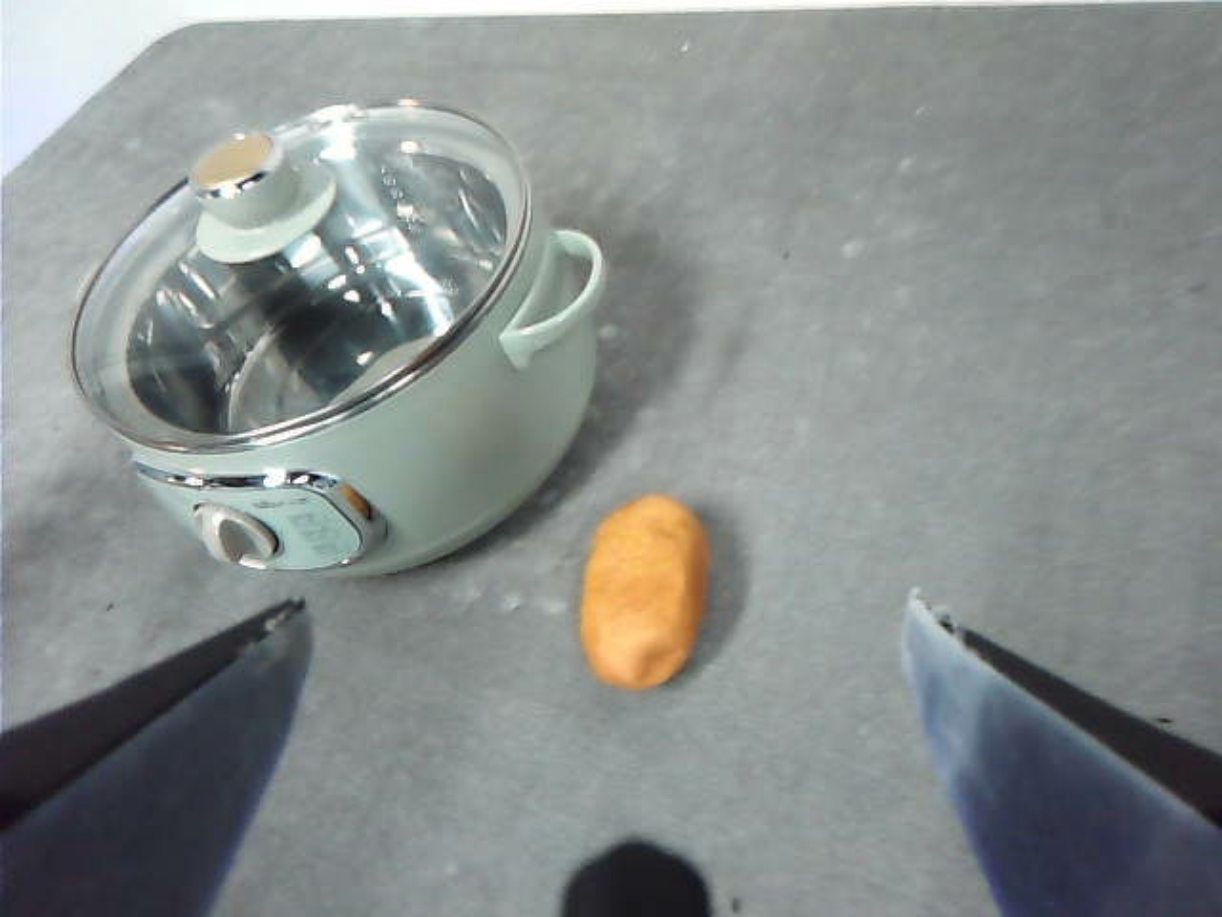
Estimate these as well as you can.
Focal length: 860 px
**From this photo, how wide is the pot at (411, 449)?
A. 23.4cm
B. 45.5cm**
A. 23.4cm

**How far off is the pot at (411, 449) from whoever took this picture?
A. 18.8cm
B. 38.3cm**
B. 38.3cm

